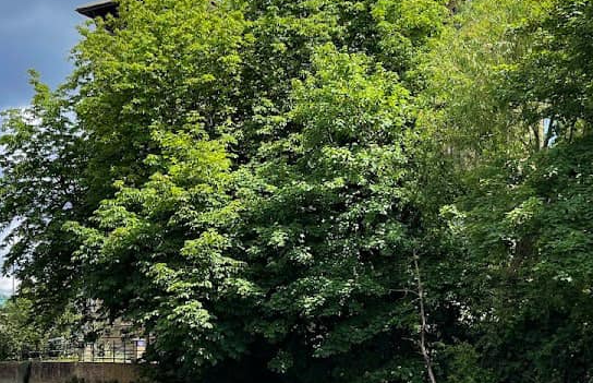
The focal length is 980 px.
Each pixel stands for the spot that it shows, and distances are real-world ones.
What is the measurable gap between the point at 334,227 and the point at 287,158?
4327 millimetres

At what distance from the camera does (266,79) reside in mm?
33393

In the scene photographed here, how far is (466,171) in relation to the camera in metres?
26.1

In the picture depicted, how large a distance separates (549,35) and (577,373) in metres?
8.28

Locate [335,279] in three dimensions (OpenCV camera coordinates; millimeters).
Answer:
(1048, 2405, 26709)

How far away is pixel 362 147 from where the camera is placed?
2759 cm

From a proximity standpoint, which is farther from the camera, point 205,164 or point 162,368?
point 162,368

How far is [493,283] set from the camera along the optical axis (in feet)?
87.1

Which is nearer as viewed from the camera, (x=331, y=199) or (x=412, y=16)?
(x=331, y=199)

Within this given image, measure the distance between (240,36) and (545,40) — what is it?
39.8ft

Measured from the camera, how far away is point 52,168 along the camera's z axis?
122ft

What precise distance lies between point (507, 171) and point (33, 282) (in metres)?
21.0

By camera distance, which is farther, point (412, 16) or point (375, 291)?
point (412, 16)

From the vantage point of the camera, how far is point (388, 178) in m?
27.2

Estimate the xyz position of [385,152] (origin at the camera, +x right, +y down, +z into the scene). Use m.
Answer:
(2.42, -1.07, 26.93)

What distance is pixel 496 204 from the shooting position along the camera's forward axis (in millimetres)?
22803

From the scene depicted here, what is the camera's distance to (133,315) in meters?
29.8

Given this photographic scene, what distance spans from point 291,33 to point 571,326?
1372 centimetres

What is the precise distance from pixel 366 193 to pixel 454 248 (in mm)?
2849

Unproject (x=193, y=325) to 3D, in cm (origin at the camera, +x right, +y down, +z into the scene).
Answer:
(-287, 373, 2714)

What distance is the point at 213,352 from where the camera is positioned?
1121 inches
